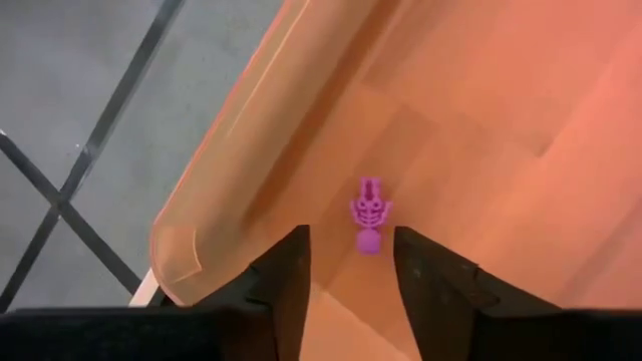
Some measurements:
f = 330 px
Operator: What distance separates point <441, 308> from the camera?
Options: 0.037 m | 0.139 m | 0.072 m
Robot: 0.072 m
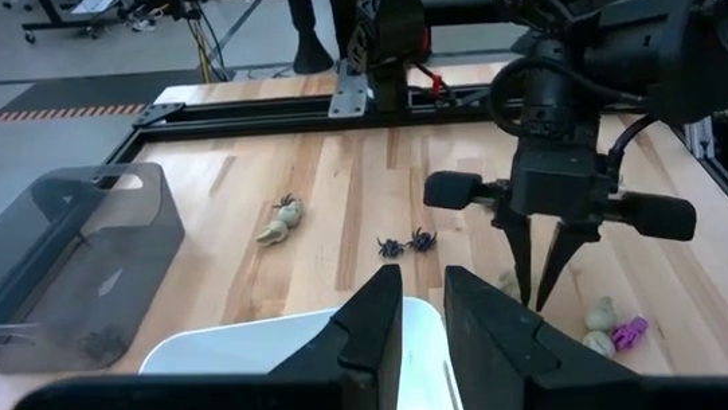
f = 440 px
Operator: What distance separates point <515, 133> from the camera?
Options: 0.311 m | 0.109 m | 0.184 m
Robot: 0.311 m
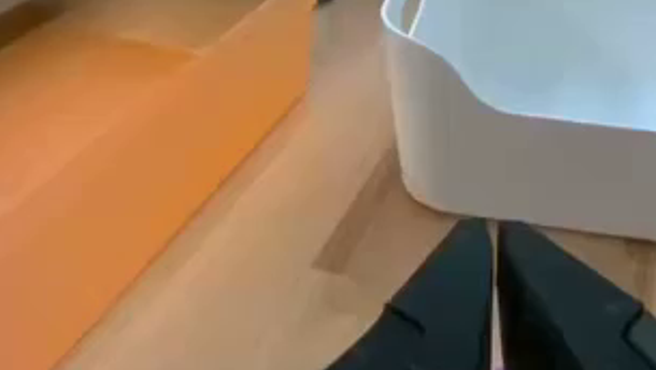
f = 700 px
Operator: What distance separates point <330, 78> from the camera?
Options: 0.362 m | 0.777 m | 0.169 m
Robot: 0.362 m
